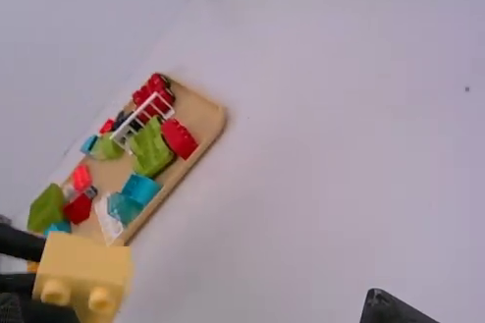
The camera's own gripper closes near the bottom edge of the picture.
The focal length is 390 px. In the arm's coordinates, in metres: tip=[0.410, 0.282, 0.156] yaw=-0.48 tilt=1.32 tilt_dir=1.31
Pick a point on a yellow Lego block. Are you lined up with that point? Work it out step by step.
Yellow Lego block: pixel (82, 275)
Going straight down, the gripper lands: below the picture
Offset right in the picture ≈ -0.045 m
Offset up in the picture ≈ 0.025 m
Picture right, in the arm's axes = (cos(yaw), sin(yaw)) = (cos(-0.48), sin(-0.48)) = (0.887, -0.462)
Picture up, in the arm's axes = (-sin(yaw), cos(yaw)) = (0.462, 0.887)
Move = offset right × picture right + offset up × picture up = -0.045 × (0.887, -0.462) + 0.025 × (0.462, 0.887) = (-0.028, 0.043) m
New position = tip + move = (0.410, 0.282) + (-0.028, 0.043) = (0.382, 0.325) m
Distance to move = √((-0.028)² + 0.043²) = 0.051 m
Lined up (within 0.02 m)? 0.051 ≥ 0.02, so no
